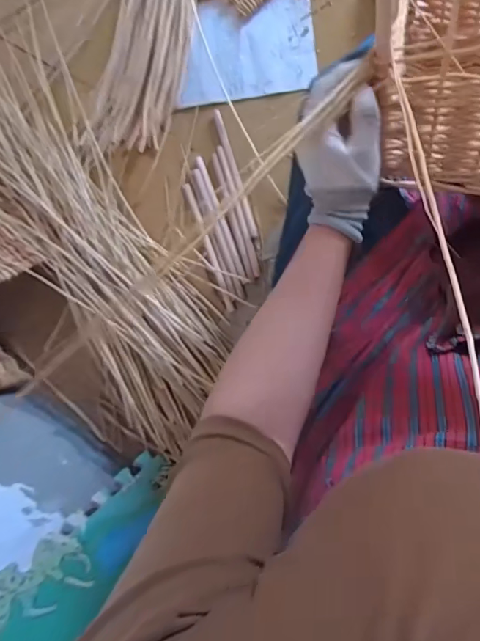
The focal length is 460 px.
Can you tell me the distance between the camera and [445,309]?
0.490 m

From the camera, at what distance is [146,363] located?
3.067 ft

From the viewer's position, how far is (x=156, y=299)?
3.021 ft

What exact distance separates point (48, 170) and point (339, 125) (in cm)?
72.8

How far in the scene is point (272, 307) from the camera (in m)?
0.412

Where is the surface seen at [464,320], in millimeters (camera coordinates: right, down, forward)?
(110, -1, 211)

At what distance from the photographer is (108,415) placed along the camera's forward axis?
39.54 inches

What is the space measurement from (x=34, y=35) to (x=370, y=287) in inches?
37.43

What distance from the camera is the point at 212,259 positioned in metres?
0.915

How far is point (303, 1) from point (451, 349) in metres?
0.768

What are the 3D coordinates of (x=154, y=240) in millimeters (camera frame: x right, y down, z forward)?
(-160, -172, 945)

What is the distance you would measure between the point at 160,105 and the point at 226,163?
7.32 inches

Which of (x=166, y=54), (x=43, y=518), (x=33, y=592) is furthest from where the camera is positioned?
(x=166, y=54)

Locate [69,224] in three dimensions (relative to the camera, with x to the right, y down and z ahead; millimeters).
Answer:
(-317, -199, 939)

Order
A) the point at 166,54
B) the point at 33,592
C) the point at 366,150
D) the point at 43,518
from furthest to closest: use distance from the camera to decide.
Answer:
the point at 166,54 > the point at 43,518 > the point at 33,592 > the point at 366,150

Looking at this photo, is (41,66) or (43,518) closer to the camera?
(43,518)

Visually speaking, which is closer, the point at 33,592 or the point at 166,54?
the point at 33,592

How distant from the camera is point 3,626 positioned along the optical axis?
619 millimetres

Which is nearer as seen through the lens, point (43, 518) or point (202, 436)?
point (202, 436)

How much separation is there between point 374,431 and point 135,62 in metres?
0.891

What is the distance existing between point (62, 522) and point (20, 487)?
9.1 centimetres

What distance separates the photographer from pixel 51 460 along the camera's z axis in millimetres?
921

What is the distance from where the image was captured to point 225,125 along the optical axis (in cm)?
88.9
